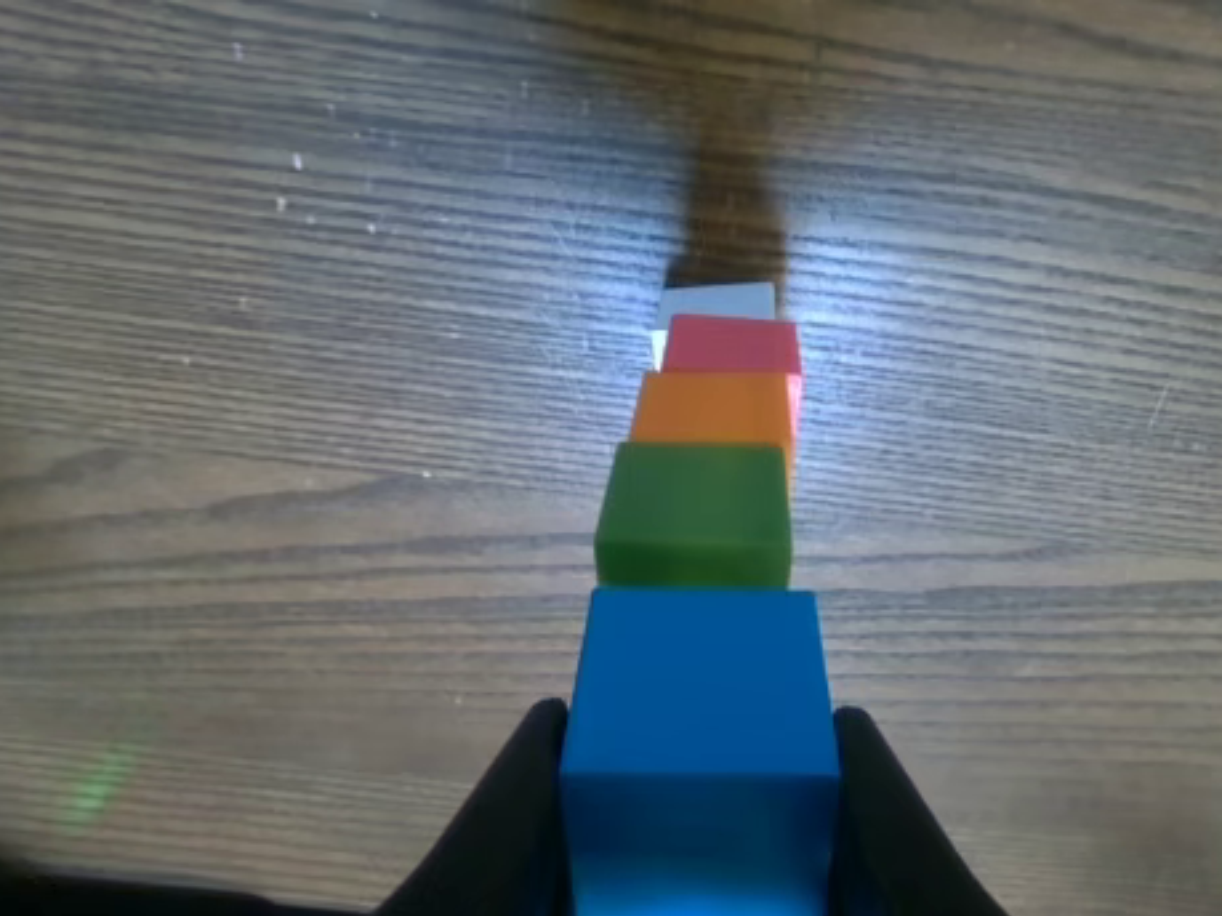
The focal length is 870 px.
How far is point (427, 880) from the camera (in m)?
0.063
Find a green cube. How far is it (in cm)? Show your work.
Pixel: (696, 496)
Edge pixels: (603, 513), (789, 517)
Size in pixels = √((789 - 603)² + (517 - 513)²) = 186 px
Real size ≈ 2.5 cm
Depth = focal length × real size / size in pixels = 870 × 2.5 / 186 = 11.7 cm
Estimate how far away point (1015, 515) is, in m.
0.231
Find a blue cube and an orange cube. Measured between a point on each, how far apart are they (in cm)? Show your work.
Blue cube: pixel (696, 770), depth ≈ 7.7 cm
Orange cube: pixel (704, 408), depth ≈ 13.8 cm
Difference in the image plane ≈ 3.8 cm
Depth difference = 13.8 - 7.7 = 6.1 cm
Total distance = √(difference in the image plane² + depth difference²) = √(3.8² + 6.1²) = 7.2 cm
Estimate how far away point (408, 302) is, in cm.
20.9
